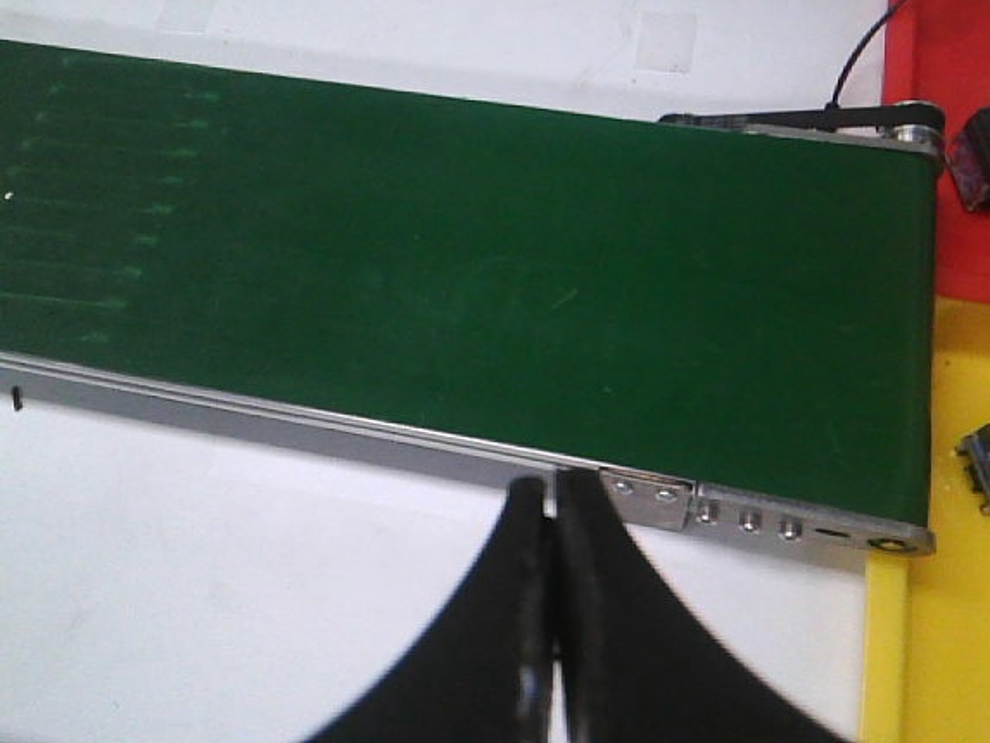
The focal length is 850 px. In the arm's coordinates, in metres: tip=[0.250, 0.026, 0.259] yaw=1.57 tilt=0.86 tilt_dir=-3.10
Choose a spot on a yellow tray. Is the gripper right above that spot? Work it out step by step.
Yellow tray: pixel (985, 629)
Where the gripper would land: (607, 693)
Offset right in the image ≈ 0.146 m
Offset up in the image ≈ 0.020 m
Image right, in the arm's axes = (cos(yaw), sin(yaw)) = (cos(1.57), sin(1.57)) = (0.001, 1.000)
Image up, in the arm's axes = (-sin(yaw), cos(yaw)) = (-1.000, 0.001)
Move = offset right * image right + offset up * image up = 0.146 * (0.001, 1.000) + 0.020 * (-1.000, 0.001) = (-0.020, 0.146) m
Target = tip + move = (0.250, 0.026) + (-0.020, 0.146) = (0.230, 0.172) m
Distance to move = sqrt((-0.020)^2 + 0.146^2) = 0.147 m
Lined up (within 0.02 m)? 0.147 >= 0.02, so no
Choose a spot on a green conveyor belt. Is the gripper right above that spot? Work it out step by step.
Green conveyor belt: pixel (693, 303)
Where the gripper would land: (607, 693)
Offset right in the image ≈ 0.040 m
Offset up in the image ≈ 0.128 m
Image right, in the arm's axes = (cos(yaw), sin(yaw)) = (cos(1.57), sin(1.57)) = (0.001, 1.000)
Image up, in the arm's axes = (-sin(yaw), cos(yaw)) = (-1.000, 0.001)
Move = offset right * image right + offset up * image up = 0.040 * (0.001, 1.000) + 0.128 * (-1.000, 0.001) = (-0.128, 0.040) m
Target = tip + move = (0.250, 0.026) + (-0.128, 0.040) = (0.122, 0.066) m
Distance to move = sqrt((-0.128)^2 + 0.040^2) = 0.134 m
Lined up (within 0.02 m)? 0.134 >= 0.02, so no
